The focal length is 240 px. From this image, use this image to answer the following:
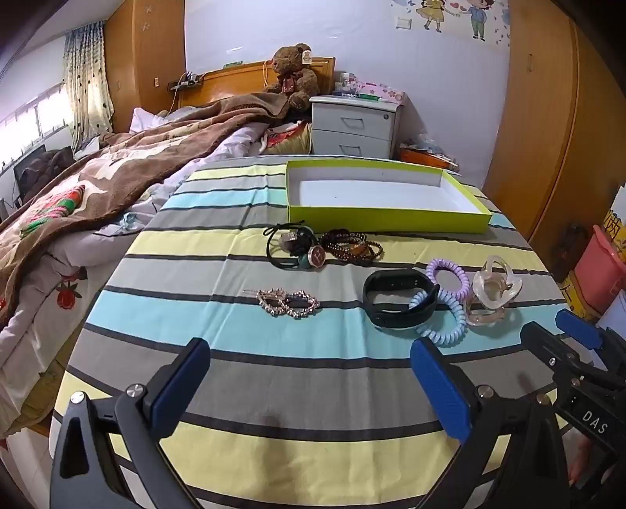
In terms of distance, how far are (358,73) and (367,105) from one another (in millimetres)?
536

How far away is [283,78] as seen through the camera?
39.90 inches

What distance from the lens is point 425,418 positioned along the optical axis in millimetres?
123

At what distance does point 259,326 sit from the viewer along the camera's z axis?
17.7cm

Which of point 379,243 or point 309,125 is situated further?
point 309,125

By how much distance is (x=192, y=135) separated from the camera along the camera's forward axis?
859 millimetres

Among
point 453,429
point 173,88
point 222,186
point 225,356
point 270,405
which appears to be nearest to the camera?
point 453,429

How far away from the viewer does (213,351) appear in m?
0.160

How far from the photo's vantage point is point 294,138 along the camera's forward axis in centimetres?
99.0

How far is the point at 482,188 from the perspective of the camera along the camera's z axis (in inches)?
46.07

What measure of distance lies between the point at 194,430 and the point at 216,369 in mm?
48

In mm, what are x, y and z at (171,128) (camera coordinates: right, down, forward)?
(-773, -791, 1015)

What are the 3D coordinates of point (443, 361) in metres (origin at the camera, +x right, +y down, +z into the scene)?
(0.057, 0.039, 0.085)

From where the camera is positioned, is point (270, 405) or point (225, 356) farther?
point (225, 356)

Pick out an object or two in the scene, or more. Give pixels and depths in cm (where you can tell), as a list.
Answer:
- teddy bear [294, 74]: 97.2 cm
- purple spiral tie [448, 276]
- black wristband [399, 302]: 19.6 cm
- white nightstand [354, 127]: 93.9 cm
- blue spiral tie [442, 325]
- empty lime-green tray [385, 221]: 25.3 cm

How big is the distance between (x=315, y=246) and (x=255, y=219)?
10.0 centimetres

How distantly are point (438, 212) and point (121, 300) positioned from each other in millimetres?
357

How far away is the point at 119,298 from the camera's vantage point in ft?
0.618
